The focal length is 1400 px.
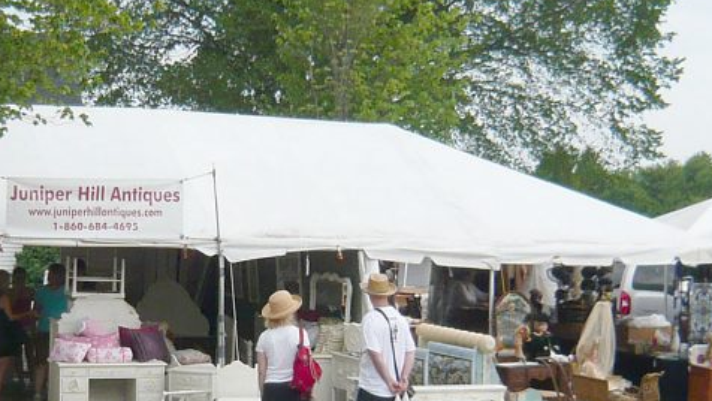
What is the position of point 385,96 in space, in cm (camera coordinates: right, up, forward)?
(53, 191, 2567)

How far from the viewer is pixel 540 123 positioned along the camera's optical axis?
35179 millimetres

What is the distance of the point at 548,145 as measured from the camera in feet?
116

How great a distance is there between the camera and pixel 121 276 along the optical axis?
1686 cm

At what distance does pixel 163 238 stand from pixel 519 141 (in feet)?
72.1

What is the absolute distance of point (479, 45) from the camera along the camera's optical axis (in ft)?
112

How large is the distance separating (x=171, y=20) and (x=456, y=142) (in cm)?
742

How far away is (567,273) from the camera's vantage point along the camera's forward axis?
2574cm

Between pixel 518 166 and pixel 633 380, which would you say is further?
pixel 518 166

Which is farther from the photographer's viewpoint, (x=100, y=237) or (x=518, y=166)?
(x=518, y=166)

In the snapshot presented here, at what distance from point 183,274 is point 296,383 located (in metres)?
9.88

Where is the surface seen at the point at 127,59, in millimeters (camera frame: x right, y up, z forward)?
(-5295, 3281, 32349)

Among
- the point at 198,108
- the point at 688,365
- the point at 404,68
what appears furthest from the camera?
the point at 198,108

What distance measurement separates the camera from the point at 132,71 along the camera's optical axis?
107 feet

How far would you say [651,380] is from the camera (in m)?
14.8

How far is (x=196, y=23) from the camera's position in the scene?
3295 centimetres

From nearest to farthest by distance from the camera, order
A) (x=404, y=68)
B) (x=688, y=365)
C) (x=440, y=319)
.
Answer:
1. (x=688, y=365)
2. (x=440, y=319)
3. (x=404, y=68)

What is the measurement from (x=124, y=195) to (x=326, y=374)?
9.60ft

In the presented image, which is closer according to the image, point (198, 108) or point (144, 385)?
point (144, 385)

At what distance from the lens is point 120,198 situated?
14.1m

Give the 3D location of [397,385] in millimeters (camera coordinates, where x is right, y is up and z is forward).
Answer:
(331, -1489, 11286)

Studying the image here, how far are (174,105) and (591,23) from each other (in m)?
10.4

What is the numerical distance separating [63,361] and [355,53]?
501 inches
